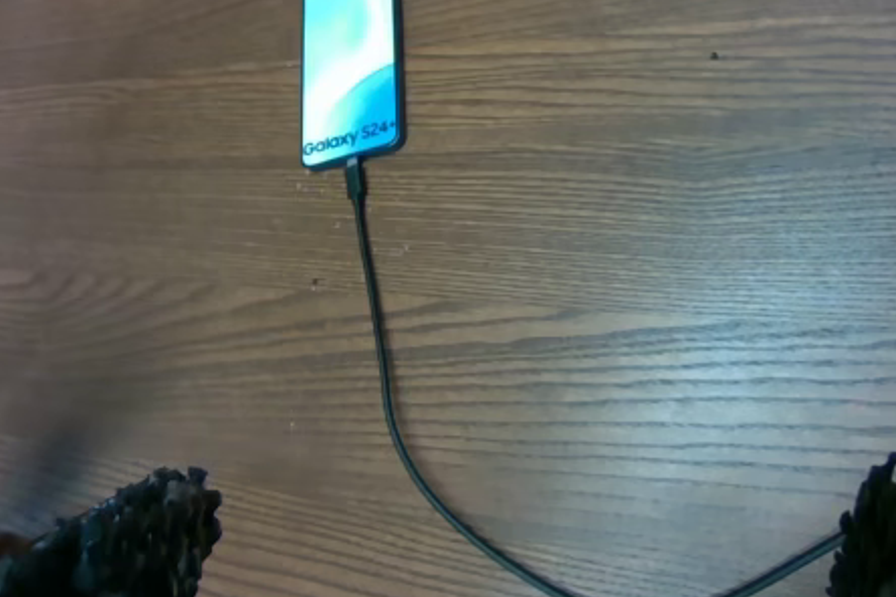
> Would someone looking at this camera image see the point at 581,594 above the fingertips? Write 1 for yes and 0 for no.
0
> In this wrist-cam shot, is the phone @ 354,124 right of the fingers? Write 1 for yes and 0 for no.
0
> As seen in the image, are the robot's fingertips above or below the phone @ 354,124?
below
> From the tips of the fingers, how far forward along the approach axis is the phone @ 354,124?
0.346 metres
